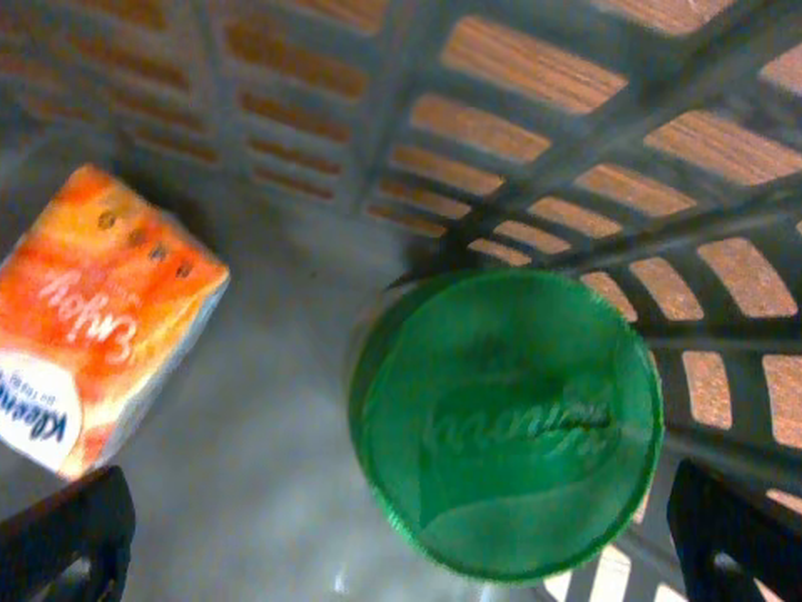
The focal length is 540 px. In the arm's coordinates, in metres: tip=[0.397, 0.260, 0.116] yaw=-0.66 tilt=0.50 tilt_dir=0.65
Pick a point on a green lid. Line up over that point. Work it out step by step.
Green lid: pixel (503, 425)
Going straight down, the gripper lands at: (385, 463)
Offset right in the picture ≈ 0.024 m
Offset up in the picture ≈ 0.008 m
Picture right, in the arm's axes = (cos(yaw), sin(yaw)) = (cos(-0.66), sin(-0.66)) = (0.790, -0.613)
Picture up, in the arm's axes = (-sin(yaw), cos(yaw)) = (0.613, 0.790)
Move = offset right × picture right + offset up × picture up = 0.024 × (0.790, -0.613) + 0.008 × (0.613, 0.790) = (0.024, -0.008) m
Target = tip + move = (0.397, 0.260) + (0.024, -0.008) = (0.421, 0.252) m
Length of the move = √(0.024² + (-0.008)²) = 0.025 m
Lined up to begin with (within 0.02 m)? 0.025 ≥ 0.02, so no
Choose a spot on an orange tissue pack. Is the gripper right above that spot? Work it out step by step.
Orange tissue pack: pixel (79, 335)
Going straight down, the gripper lands at: (385, 463)
Offset right in the picture ≈ -0.081 m
Offset up in the picture ≈ 0.024 m
Picture right, in the arm's axes = (cos(yaw), sin(yaw)) = (cos(-0.66), sin(-0.66)) = (0.790, -0.613)
Picture up, in the arm's axes = (-sin(yaw), cos(yaw)) = (0.613, 0.790)
Move = offset right × picture right + offset up × picture up = -0.081 × (0.790, -0.613) + 0.024 × (0.613, 0.790) = (-0.049, 0.069) m
Target = tip + move = (0.397, 0.260) + (-0.049, 0.069) = (0.348, 0.329) m
Length of the move = √((-0.049)² + 0.069²) = 0.085 m
Lined up (within 0.02 m)? 0.085 ≥ 0.02, so no
